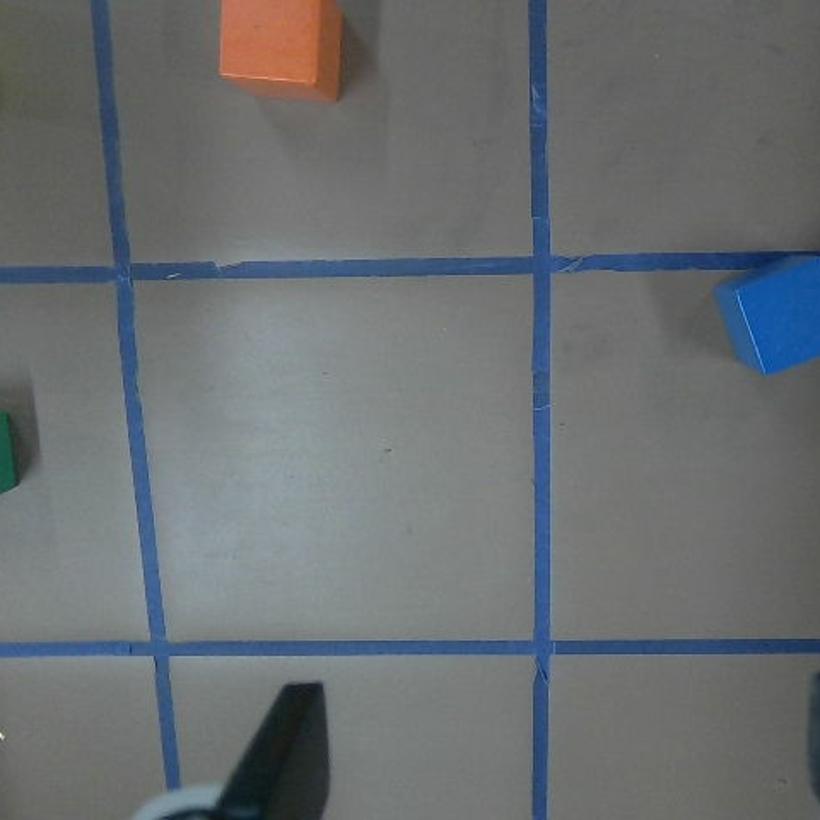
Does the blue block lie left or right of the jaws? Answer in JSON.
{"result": "right"}
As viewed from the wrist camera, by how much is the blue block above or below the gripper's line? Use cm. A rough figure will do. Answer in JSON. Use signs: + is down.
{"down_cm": -8}
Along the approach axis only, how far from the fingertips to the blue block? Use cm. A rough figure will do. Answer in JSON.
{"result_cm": 26}
